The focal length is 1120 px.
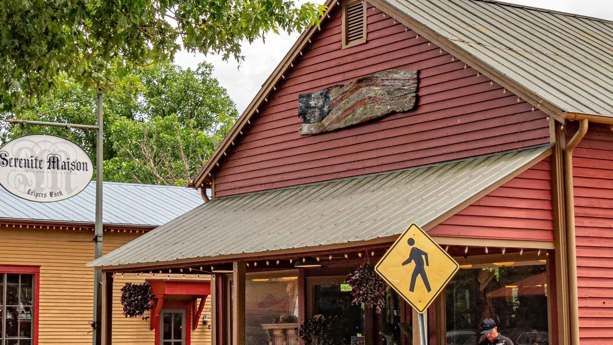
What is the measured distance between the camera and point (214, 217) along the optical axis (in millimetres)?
17947

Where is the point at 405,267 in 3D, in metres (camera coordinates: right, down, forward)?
(0.99, 0.95, 11.25)

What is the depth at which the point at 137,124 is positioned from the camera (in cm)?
5239

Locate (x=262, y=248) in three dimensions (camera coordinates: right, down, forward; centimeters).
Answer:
(-55, 96, 1407)

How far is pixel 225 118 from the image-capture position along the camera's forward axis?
5768cm

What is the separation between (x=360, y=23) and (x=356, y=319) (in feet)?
14.7

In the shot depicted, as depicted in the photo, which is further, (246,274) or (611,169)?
(246,274)

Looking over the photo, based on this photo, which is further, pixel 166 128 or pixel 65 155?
pixel 166 128

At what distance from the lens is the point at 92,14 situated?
441 inches

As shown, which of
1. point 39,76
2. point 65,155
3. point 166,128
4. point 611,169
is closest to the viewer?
point 39,76

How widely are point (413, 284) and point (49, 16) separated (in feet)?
14.4

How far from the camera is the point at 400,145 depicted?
15.9m

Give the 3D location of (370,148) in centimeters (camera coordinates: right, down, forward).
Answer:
(94, -36, 1643)

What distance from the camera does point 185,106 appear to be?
188ft

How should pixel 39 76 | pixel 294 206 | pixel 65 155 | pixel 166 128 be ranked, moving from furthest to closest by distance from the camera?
pixel 166 128 > pixel 65 155 > pixel 294 206 > pixel 39 76

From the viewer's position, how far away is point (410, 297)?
11178mm

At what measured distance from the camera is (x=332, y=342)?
17057 mm

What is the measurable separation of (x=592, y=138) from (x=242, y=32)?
4524mm

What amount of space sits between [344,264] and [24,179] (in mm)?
8010

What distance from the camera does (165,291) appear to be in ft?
86.8

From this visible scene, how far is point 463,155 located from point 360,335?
359 centimetres

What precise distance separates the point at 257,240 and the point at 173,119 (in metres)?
38.1
